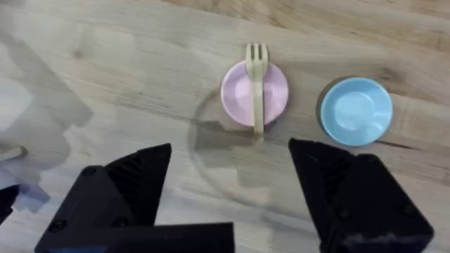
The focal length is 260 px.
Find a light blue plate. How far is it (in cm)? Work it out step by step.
Location: (356, 102)
Edge pixels: (320, 111), (391, 111)
Size in the image = 391 - 320 = 71 px
Physical size ≈ 7.8 cm
Distance = focal length * physical size / size in the image = 260 * 7.8 / 71 = 28.6 cm
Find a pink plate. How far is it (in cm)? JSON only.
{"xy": [236, 95], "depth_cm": 31.0}
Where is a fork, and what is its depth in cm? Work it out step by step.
Location: (256, 53)
Edge pixels: (256, 43), (256, 138)
Size in the image = 138 - 43 = 95 px
Physical size ≈ 11.5 cm
Distance = focal length * physical size / size in the image = 260 * 11.5 / 95 = 31.5 cm
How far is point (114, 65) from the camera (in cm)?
32.5
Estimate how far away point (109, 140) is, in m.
0.34
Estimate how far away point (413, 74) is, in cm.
29.4
